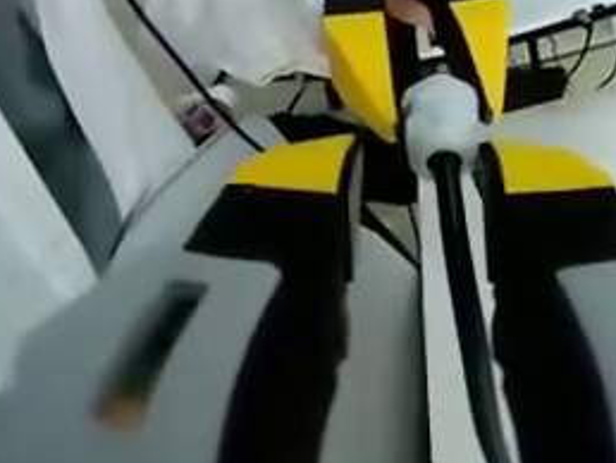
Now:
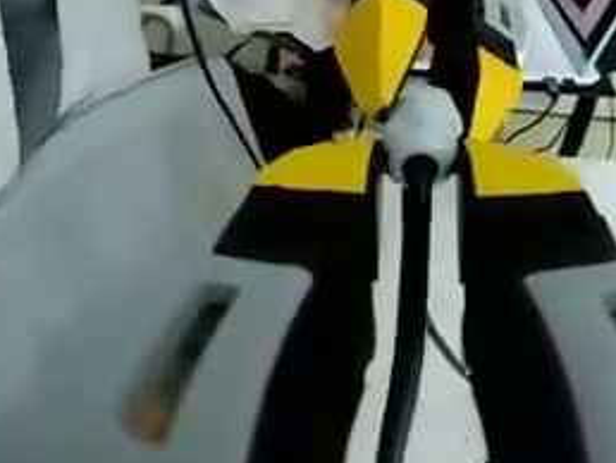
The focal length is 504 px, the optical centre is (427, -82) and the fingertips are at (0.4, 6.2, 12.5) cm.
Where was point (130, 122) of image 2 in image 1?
[190, 202]
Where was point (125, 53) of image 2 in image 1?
[166, 144]
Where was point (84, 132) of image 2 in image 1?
[150, 223]
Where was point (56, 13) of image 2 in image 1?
[80, 130]
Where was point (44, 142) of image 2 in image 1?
[115, 248]
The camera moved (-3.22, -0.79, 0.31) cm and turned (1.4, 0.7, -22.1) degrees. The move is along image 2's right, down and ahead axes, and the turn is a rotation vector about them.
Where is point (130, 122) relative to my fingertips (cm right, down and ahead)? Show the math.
In image 1: (190, 202)
Lens distortion: too large to triangulate
Depth ~ 25.3 cm
Right of the camera ~ -18.4 cm
Down from the camera ~ 12.7 cm
Offset = (right, down, depth) - fingertips = (-18.4, 12.7, 25.3) - (0.4, 6.2, 12.5) = (-18.8, 6.5, 12.8) cm
Between the fingers? no
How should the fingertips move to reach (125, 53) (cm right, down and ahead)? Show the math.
In image 1: (166, 144)
Lens distortion: too large to triangulate
Depth ~ 27.5 cm
Right of the camera ~ -19.5 cm
Down from the camera ~ 8.8 cm
Offset = (right, down, depth) - fingertips = (-19.5, 8.8, 27.5) - (0.4, 6.2, 12.5) = (-19.9, 2.6, 15.0) cm
Between the fingers? no
